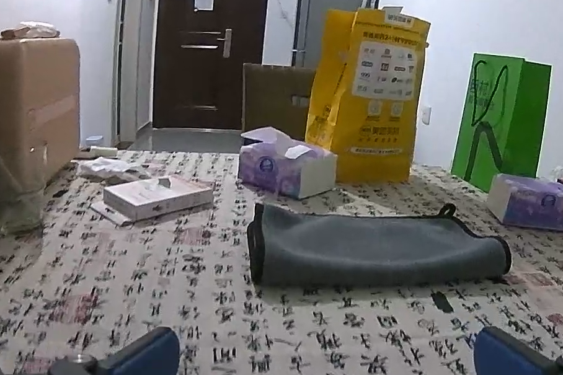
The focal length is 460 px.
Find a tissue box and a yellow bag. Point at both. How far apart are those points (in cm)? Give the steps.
Tissue box: at (276, 163), depth: about 70.4 cm
Yellow bag: at (369, 74), depth: about 73.6 cm
Gap across the image: about 21.3 cm
Depth gap = 73.6 - 70.4 = 3.2 cm
Straight-line distance = sqrt(gap across the image^2 + depth gap^2) = sqrt(21.3^2 + 3.2^2) = 21.5 cm
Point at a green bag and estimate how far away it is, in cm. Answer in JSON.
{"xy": [501, 132], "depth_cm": 82.6}
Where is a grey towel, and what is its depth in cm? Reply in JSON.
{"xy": [291, 247], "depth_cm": 47.1}
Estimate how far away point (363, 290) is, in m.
0.459
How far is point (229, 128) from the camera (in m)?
4.813
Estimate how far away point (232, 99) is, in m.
4.779
